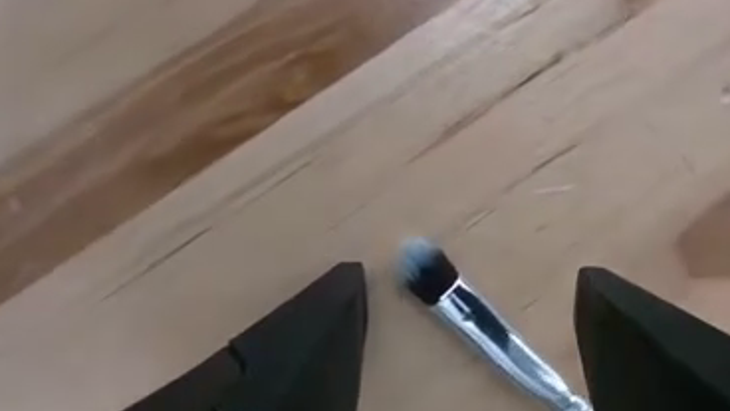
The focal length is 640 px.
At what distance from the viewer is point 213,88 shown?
4.16 inches

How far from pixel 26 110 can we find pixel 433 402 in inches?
3.36

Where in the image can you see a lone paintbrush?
(496, 338)

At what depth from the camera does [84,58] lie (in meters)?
0.103

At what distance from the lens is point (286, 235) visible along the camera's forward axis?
4.38 inches

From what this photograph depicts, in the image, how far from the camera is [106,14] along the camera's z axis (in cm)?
10.2

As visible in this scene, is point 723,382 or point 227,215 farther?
point 227,215

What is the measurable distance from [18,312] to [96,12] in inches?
2.00

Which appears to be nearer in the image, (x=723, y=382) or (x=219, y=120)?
(x=723, y=382)

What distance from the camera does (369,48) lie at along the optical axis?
0.106 meters

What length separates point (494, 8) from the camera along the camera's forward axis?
107 mm

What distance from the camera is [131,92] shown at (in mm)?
105

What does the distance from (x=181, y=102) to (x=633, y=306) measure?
7.5cm

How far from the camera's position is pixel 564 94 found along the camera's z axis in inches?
4.35

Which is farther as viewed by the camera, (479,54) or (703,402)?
(479,54)

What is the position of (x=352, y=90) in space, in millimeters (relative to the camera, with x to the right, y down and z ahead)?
(-2, -19, 107)

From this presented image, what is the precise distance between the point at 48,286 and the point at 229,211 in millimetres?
32

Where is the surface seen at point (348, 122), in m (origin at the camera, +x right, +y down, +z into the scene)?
(-0.003, -0.014, 0.108)
